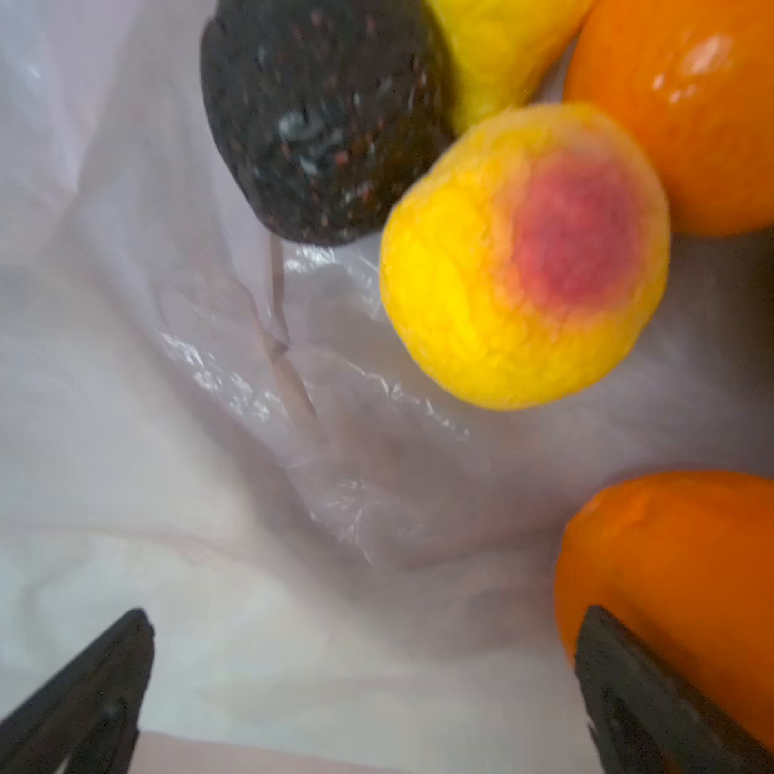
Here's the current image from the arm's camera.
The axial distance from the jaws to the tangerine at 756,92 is 2.5 centimeters.
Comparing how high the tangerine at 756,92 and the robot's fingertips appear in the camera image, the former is higher.
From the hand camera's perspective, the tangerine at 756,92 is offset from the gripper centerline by 9.6 centimeters up.
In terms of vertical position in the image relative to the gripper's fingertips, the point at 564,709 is further down.
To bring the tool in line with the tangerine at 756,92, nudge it right.
